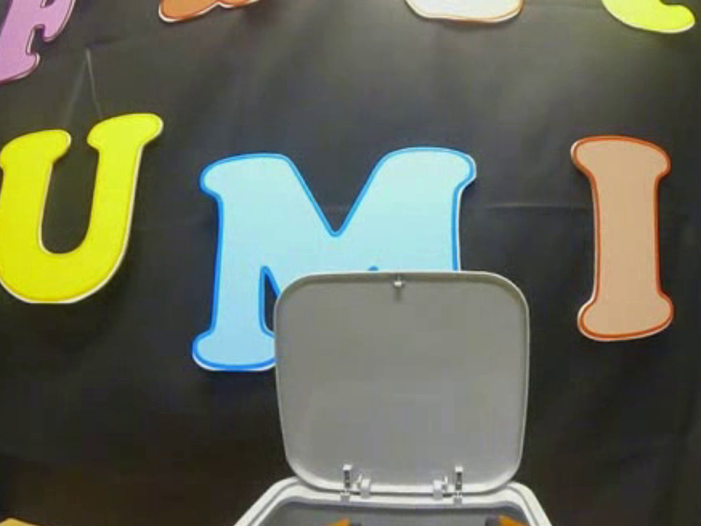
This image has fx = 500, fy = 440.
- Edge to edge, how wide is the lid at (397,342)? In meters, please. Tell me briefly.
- Maybe 0.193 m.
